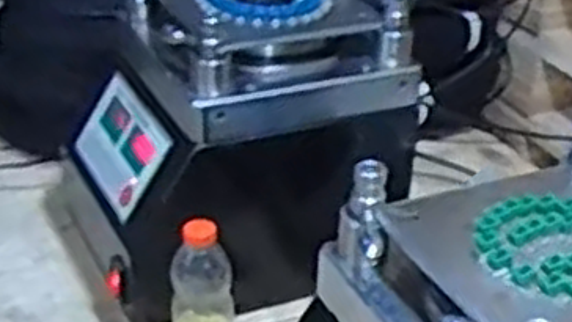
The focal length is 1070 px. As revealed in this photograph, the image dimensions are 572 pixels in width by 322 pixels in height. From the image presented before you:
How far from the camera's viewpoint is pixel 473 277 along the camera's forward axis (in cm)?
62.2

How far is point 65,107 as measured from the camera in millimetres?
1235

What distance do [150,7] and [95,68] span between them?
0.685ft

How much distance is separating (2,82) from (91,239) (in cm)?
25.2

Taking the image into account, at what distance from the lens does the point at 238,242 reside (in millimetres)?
1025

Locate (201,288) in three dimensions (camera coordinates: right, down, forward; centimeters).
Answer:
(-7.1, 10.7, 90.0)

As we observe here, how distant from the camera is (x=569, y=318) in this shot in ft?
1.882

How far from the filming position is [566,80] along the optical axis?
148.0cm

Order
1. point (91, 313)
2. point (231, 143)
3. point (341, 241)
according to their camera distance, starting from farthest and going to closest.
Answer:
point (91, 313), point (231, 143), point (341, 241)

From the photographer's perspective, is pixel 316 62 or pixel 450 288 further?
pixel 316 62

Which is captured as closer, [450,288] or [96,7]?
[450,288]

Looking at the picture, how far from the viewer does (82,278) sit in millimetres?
1064

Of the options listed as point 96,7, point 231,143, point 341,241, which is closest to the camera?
point 341,241

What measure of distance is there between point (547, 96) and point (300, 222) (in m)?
0.588

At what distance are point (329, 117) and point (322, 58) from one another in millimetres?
51

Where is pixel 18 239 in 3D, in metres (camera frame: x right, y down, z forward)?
(-0.274, 0.081, 1.105)

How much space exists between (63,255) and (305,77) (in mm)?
343

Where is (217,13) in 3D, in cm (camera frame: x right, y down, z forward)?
(-5.9, -12.7, 93.6)

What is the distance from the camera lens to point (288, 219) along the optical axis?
102.0 centimetres

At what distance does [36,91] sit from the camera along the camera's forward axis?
123.4cm

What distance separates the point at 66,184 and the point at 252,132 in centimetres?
38.1

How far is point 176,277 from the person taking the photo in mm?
946
